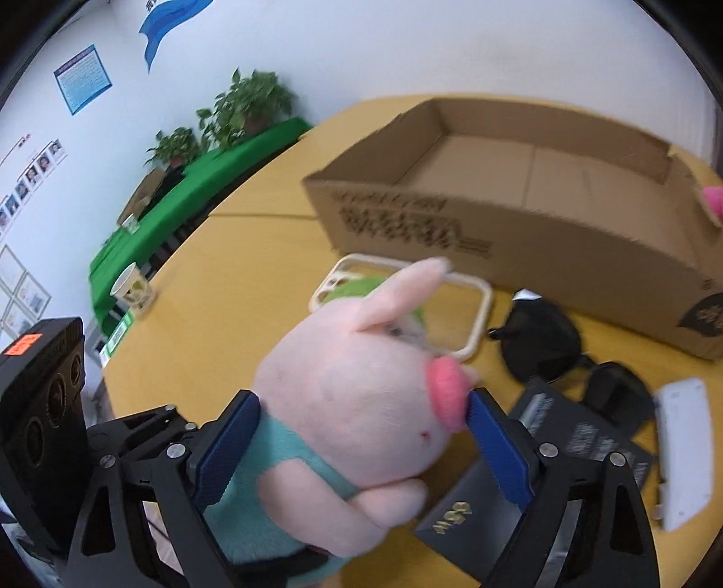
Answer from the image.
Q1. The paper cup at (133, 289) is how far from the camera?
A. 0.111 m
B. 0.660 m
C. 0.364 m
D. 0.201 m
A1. C

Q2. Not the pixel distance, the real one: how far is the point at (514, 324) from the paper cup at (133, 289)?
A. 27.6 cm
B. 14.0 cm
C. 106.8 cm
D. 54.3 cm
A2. D

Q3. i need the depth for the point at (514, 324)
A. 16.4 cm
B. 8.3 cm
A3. A

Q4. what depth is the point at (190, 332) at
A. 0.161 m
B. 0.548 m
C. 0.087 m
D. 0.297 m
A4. D

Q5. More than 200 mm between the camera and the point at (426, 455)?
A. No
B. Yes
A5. A

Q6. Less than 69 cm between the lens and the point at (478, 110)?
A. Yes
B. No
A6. A

